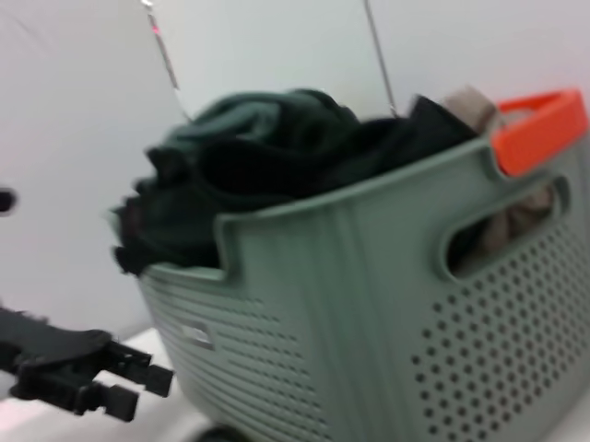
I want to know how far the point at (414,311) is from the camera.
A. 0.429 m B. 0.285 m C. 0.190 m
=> B
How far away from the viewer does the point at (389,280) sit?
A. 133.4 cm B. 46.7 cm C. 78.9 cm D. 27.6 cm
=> D
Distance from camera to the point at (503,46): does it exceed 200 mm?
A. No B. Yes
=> B
